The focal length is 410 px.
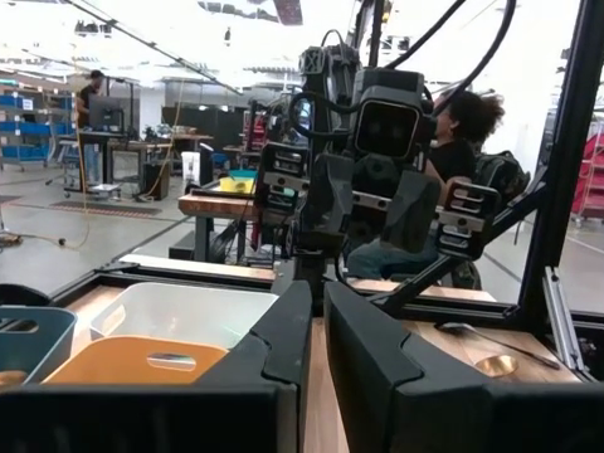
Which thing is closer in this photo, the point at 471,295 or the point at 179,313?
the point at 179,313

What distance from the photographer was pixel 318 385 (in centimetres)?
46.9

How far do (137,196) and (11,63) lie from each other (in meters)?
2.155

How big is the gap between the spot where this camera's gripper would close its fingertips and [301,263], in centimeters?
56.3

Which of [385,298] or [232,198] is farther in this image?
[232,198]

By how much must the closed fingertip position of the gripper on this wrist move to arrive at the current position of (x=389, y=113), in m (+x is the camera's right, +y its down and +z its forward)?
(0.063, -0.107, 0.210)

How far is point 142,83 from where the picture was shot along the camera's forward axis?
504.4 centimetres

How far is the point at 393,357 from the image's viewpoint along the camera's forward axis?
6.6cm

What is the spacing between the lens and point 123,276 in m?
0.708

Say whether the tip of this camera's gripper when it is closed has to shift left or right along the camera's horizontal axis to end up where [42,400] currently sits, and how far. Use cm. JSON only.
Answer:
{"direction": "left", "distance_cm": 2.7}

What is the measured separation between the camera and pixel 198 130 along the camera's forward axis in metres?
5.134

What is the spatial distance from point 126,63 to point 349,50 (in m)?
5.237

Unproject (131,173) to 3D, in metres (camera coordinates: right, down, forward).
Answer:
(-2.338, -0.733, 5.479)

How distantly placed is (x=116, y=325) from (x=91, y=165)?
551.5 cm

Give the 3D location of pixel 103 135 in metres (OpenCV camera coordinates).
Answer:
(-2.484, -1.143, 4.986)

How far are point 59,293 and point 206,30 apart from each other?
493.5 centimetres

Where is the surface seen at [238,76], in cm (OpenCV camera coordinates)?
(-78.5, -184.8, 498.7)

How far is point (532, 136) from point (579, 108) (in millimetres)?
4057

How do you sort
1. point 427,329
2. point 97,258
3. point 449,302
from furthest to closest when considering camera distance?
1. point 97,258
2. point 449,302
3. point 427,329

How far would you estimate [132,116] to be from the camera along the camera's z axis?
16.727ft

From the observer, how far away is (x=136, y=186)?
545.1cm

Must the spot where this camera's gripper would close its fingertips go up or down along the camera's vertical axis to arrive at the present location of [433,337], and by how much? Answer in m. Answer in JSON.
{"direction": "down", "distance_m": 0.145}

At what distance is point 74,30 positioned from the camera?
4775mm

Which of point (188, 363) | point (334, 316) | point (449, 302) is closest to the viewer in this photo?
point (334, 316)

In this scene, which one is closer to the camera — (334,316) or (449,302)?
(334,316)

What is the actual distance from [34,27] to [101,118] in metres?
1.236

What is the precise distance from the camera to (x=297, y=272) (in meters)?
0.678
